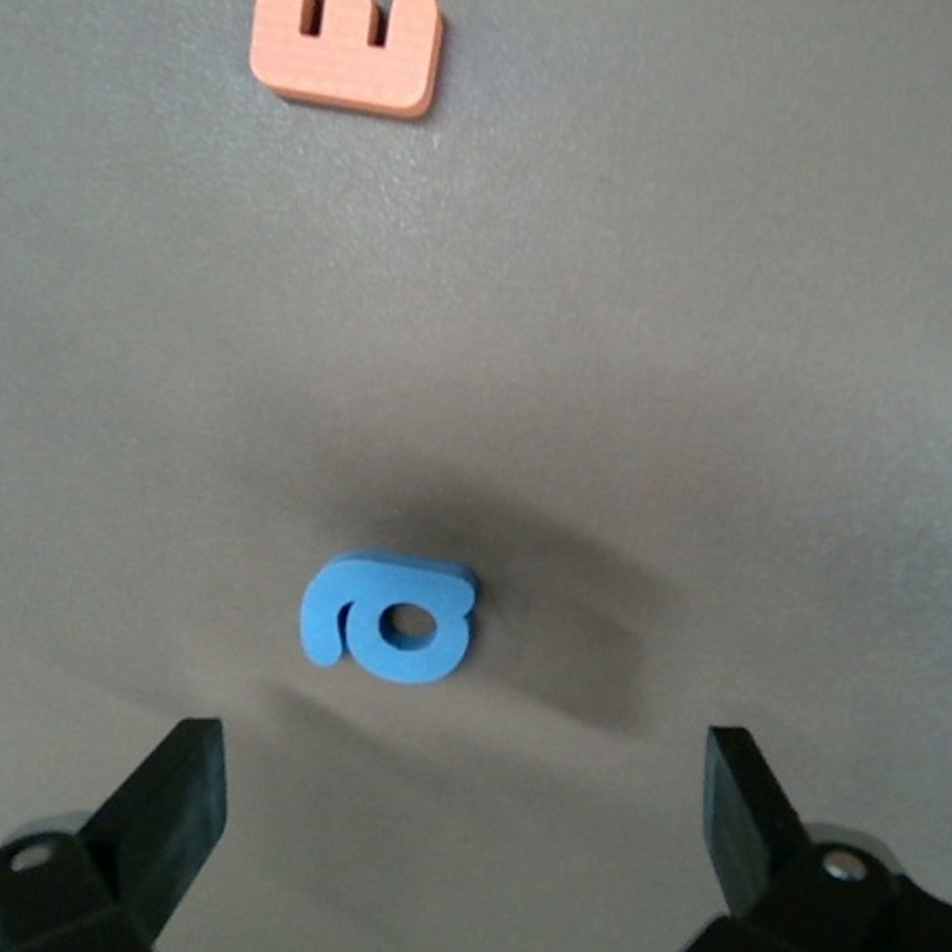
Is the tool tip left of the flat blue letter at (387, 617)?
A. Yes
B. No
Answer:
B.
